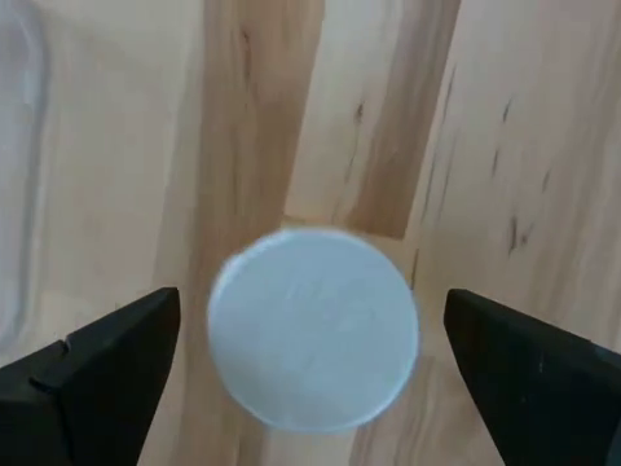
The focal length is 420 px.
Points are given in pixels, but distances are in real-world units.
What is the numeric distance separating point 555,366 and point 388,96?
0.106 m

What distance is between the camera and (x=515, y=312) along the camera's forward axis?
0.093 m

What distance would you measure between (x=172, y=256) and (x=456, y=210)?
0.351ft

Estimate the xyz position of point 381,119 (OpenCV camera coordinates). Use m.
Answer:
(0.025, -0.041, 0.152)

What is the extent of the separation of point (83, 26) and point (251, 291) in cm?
12.7

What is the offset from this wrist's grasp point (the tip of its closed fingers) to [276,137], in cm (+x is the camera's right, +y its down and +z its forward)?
(-1.6, -5.5, 4.3)

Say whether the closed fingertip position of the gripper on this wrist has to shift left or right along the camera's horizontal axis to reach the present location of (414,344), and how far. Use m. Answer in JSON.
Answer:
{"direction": "right", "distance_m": 0.020}

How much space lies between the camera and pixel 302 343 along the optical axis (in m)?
0.091

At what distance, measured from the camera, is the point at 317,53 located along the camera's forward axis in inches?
5.89

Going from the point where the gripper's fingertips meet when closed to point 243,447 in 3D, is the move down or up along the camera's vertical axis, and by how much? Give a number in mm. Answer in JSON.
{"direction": "down", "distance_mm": 66}

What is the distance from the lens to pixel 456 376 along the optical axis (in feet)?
0.533

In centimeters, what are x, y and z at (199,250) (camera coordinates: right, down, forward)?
(-4.2, 0.7, 15.7)

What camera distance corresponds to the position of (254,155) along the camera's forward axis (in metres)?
0.154

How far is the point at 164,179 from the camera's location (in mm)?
154

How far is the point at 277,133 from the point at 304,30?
1.47 inches

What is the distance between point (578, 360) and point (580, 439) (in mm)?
13

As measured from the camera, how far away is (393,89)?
151mm

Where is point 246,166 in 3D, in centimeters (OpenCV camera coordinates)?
(-2.4, -2.5, 15.4)

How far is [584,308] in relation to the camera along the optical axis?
15.9cm

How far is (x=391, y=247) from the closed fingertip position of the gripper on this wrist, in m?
0.056

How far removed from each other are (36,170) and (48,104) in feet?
0.084

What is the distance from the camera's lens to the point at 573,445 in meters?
0.071
